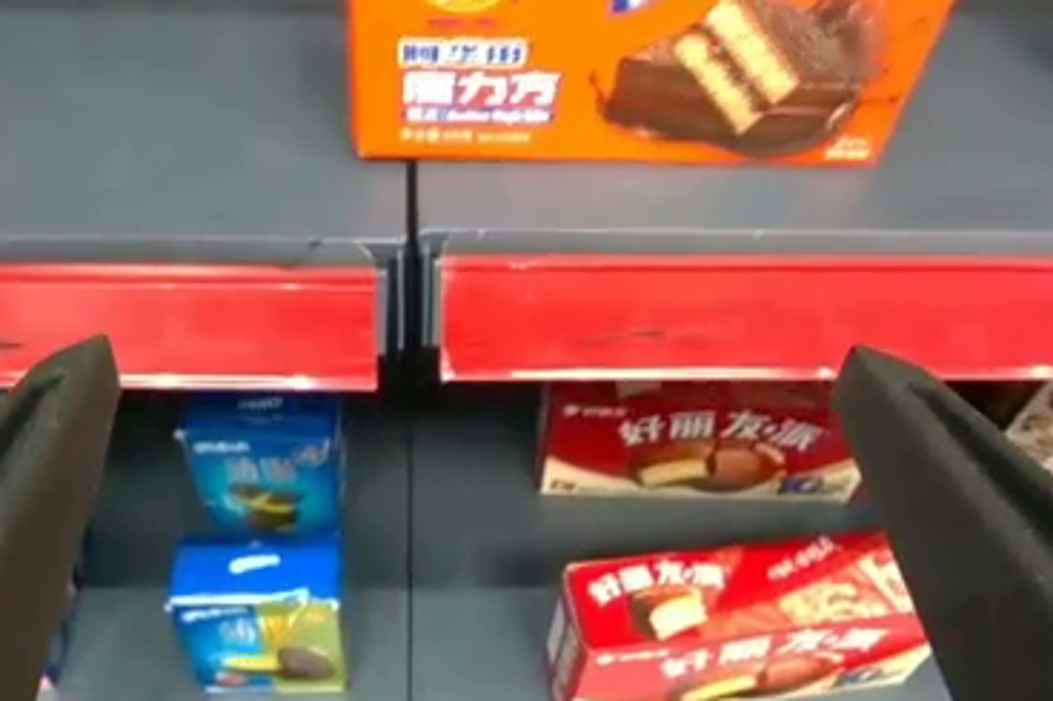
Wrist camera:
Should a planner that only sees the right half of the picture be able to grasp the red shelf lip? Format: JSON
=> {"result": "no"}
With 12 o'clock as straight ahead, which is closer to the direction of the red shelf lip for a viewer at the camera looking where it looks: 9 o'clock or 3 o'clock? Format: JSON
=> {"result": "9 o'clock"}
